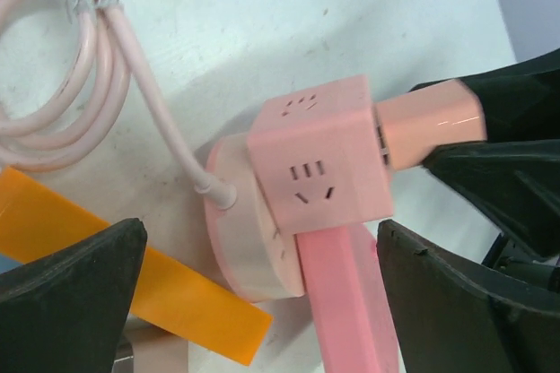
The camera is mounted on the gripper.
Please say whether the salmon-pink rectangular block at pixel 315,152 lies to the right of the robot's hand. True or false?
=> true
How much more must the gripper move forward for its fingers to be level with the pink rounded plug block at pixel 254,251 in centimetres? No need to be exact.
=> Looks like 1cm.
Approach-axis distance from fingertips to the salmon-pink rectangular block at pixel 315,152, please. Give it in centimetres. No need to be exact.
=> The salmon-pink rectangular block at pixel 315,152: 4cm.
